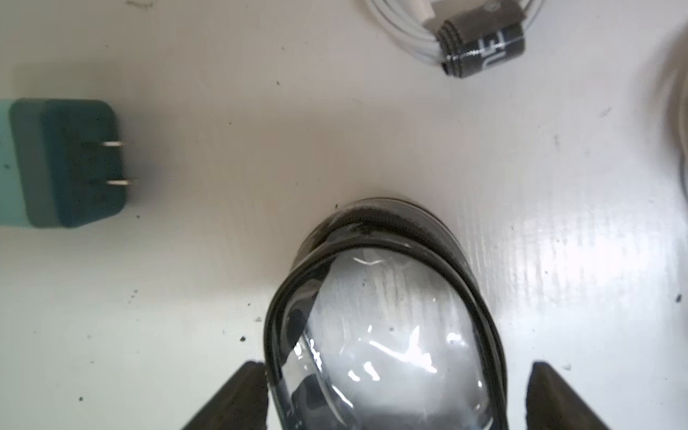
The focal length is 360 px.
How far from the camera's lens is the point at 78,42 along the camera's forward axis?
144 millimetres

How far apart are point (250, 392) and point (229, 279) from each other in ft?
0.222

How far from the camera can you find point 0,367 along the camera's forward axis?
0.634ft

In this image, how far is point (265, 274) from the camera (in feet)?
0.496

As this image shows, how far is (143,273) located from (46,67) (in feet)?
0.268

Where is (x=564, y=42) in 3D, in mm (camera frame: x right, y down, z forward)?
(72, -53, 103)

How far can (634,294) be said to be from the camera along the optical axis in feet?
0.391

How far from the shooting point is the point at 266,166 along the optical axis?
0.139 meters

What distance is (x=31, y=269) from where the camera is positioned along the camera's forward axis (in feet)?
0.576

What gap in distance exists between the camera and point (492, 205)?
0.403ft

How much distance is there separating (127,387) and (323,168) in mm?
130

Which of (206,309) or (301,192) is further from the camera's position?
(206,309)

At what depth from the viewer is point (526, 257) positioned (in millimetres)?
125

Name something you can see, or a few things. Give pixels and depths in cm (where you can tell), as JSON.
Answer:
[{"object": "empty clear pouch", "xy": [379, 291]}, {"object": "teal adapter", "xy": [33, 162], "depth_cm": 12.9}]

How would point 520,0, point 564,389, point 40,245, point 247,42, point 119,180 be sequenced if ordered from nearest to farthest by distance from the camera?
point 564,389
point 520,0
point 247,42
point 119,180
point 40,245

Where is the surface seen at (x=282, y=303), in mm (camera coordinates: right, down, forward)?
(-19, 27, 127)

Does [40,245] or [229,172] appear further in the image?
[40,245]

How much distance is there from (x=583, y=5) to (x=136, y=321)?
20.4 centimetres
